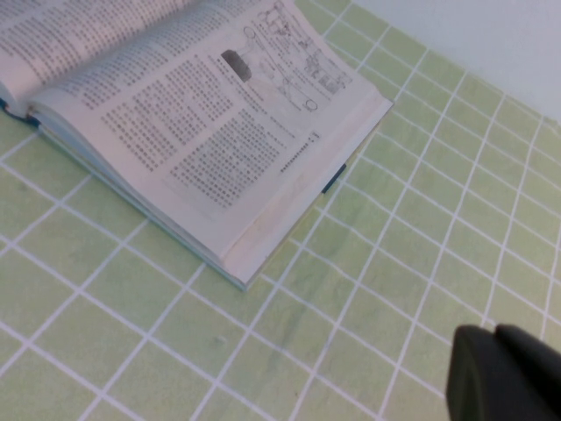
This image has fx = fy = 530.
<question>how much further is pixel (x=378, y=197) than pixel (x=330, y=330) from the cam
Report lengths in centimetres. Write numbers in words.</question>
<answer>eight centimetres</answer>
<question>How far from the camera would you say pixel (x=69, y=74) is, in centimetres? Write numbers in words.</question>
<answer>thirty-seven centimetres</answer>
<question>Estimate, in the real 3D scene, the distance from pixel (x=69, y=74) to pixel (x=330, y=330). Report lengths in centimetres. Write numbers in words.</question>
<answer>twenty-five centimetres</answer>
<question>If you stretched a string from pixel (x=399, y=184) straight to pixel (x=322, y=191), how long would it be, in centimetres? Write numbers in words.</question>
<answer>eight centimetres</answer>
